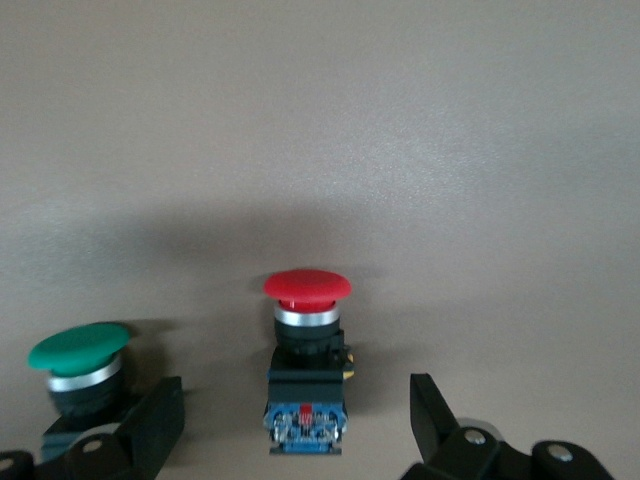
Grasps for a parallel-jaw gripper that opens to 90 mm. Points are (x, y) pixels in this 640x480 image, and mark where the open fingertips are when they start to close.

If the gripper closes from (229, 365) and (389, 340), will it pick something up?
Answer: Yes

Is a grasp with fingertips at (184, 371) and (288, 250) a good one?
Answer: No

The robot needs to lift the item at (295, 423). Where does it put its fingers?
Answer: [[251, 355], [373, 353]]

